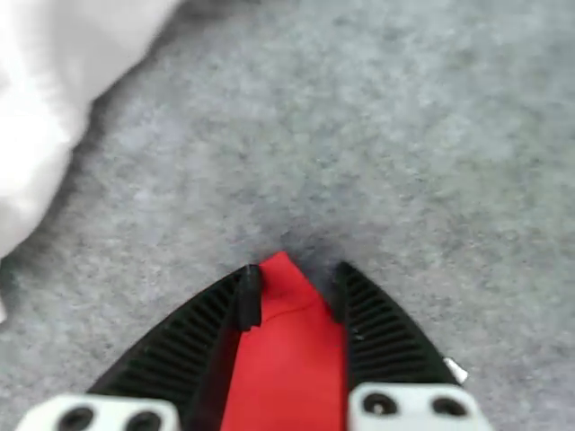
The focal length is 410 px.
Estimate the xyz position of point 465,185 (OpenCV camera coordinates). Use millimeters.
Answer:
(43, -6, 93)

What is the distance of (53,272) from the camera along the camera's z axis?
117 mm

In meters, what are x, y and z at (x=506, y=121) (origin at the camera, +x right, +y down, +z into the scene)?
(0.048, -0.019, 0.086)

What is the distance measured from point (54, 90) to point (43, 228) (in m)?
0.040

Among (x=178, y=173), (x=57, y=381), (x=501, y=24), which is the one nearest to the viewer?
(x=501, y=24)

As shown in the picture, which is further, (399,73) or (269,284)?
(269,284)

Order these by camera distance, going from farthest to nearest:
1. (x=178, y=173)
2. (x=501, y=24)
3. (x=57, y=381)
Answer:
(x=57, y=381)
(x=178, y=173)
(x=501, y=24)

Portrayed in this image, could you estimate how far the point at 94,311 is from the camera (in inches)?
4.86

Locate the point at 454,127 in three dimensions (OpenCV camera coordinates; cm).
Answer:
(3.8, -1.8, 8.7)

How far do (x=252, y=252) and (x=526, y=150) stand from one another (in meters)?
0.068

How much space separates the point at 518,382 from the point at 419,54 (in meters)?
0.102

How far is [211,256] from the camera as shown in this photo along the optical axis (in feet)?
0.359

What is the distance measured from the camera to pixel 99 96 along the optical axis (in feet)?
0.297

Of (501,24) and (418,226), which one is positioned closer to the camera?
(501,24)

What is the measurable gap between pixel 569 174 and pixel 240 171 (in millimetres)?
73

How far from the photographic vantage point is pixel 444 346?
11.8cm

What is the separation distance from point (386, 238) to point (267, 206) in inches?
1.22

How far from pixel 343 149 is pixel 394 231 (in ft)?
0.083

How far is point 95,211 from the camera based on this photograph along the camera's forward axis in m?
0.106

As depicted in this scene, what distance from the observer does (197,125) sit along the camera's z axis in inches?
3.62

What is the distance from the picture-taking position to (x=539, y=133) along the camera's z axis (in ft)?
0.283

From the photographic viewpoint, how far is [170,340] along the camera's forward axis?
0.091 meters
